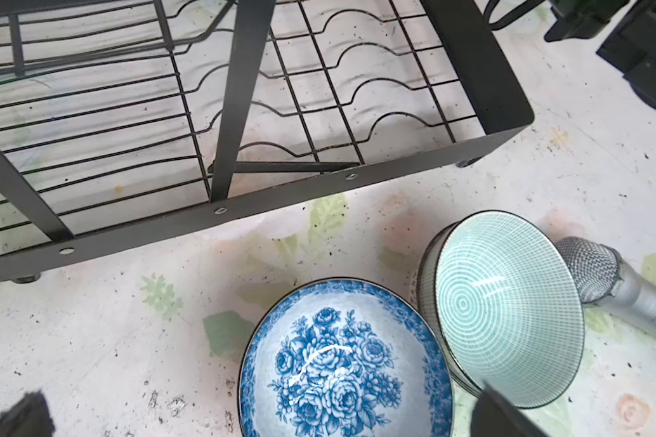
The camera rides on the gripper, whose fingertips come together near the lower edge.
- required lateral move for the floral bowl at (344,391): Right.
- forward reach from the gripper tips to the floral bowl at (344,391): 128 mm.
